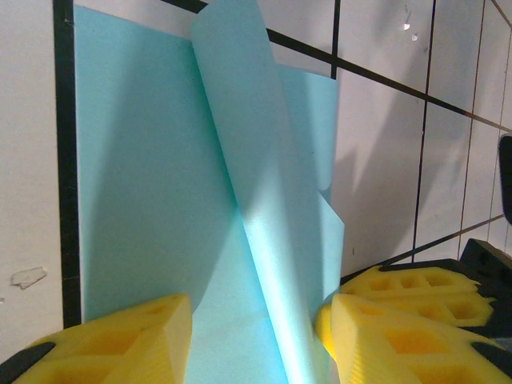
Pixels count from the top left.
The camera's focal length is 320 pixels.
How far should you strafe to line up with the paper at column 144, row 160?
left: 31 mm
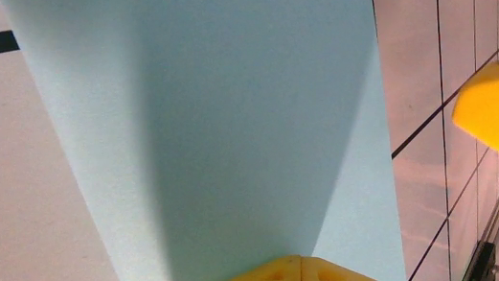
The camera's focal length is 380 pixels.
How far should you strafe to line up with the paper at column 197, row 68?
left: 29 mm
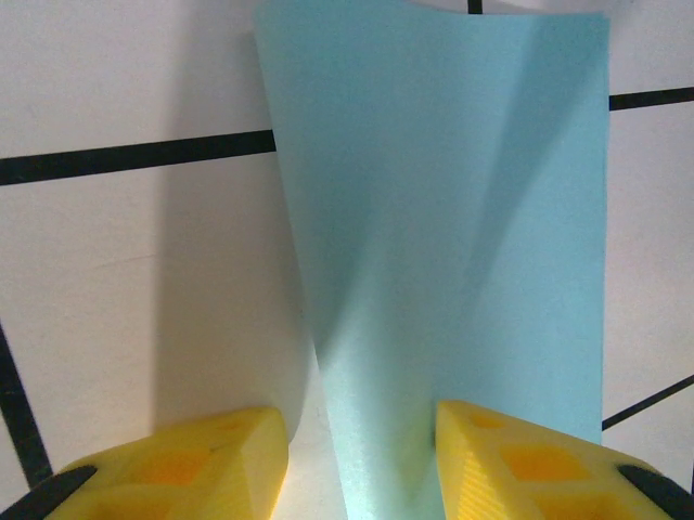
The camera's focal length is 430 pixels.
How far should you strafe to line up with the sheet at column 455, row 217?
right: 24 mm
